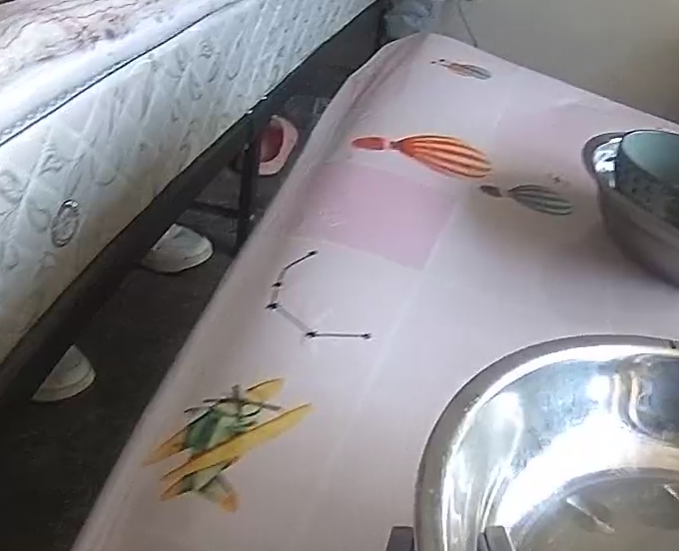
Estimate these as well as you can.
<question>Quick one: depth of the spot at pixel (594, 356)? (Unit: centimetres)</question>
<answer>Looks like 19.5 centimetres.</answer>
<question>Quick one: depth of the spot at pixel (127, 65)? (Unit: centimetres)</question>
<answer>Looks like 69.2 centimetres.</answer>
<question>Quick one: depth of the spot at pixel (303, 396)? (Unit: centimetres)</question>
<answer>Looks like 30.4 centimetres.</answer>
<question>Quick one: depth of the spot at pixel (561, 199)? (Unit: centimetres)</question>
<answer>Looks like 49.1 centimetres.</answer>
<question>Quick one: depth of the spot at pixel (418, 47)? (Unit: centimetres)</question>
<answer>Looks like 71.2 centimetres.</answer>
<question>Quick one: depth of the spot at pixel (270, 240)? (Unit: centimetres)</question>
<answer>Looks like 41.5 centimetres.</answer>
